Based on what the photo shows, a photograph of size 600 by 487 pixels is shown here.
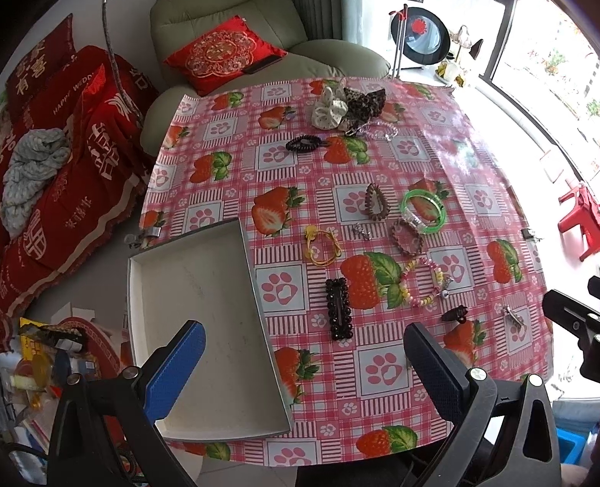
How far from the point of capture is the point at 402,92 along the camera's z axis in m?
0.49

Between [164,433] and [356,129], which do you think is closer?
[164,433]

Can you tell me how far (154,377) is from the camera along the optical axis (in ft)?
0.21

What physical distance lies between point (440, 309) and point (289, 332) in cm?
21.4

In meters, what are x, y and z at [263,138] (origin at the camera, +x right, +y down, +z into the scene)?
(-0.074, -0.213, 0.441)

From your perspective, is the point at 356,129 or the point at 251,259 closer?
the point at 251,259

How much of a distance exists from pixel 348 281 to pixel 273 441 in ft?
0.81

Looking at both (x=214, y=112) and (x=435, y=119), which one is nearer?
(x=435, y=119)

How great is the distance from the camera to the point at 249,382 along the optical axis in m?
0.26

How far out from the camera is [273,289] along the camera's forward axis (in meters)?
0.32

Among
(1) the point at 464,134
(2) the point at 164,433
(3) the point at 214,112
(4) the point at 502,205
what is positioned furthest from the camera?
(3) the point at 214,112

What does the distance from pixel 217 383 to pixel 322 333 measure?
159 millimetres

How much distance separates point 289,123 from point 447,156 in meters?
0.33

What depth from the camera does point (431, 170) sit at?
1.234 ft

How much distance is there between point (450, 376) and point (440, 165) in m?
0.43

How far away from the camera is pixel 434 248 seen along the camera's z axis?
1.041 feet

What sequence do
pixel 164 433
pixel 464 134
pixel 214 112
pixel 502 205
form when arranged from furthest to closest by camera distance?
pixel 214 112
pixel 464 134
pixel 502 205
pixel 164 433

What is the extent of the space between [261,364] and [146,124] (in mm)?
876

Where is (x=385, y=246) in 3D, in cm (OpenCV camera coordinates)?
(12.3, 0.4, 32.6)

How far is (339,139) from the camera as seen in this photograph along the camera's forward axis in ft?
1.38

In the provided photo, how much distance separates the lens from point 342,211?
35.5 centimetres

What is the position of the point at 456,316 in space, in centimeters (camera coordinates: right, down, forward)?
(21.2, 9.6, 25.8)

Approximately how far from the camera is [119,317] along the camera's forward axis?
85.5cm
